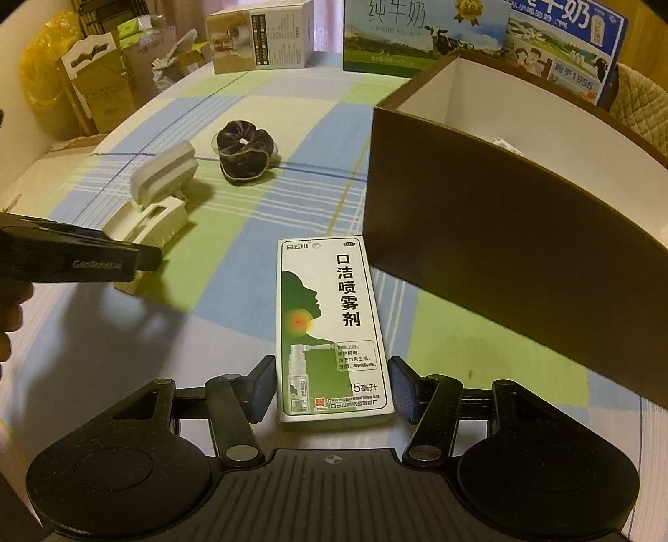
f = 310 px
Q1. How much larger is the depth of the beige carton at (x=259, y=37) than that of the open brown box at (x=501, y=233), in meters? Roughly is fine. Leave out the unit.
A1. 0.27

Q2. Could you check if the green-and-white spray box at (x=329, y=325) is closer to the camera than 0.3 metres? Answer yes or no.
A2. Yes

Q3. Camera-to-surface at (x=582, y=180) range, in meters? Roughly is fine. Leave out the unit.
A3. 0.27

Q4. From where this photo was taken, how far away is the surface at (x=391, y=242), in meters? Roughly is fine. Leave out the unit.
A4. 0.19

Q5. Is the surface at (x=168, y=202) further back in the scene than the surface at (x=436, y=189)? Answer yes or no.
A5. Yes

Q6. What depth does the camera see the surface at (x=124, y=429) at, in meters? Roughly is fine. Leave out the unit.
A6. 0.06

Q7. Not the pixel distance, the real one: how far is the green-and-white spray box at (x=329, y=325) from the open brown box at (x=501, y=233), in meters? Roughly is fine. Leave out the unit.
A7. 0.10

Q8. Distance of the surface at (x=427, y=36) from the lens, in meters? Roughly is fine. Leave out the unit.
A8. 0.37

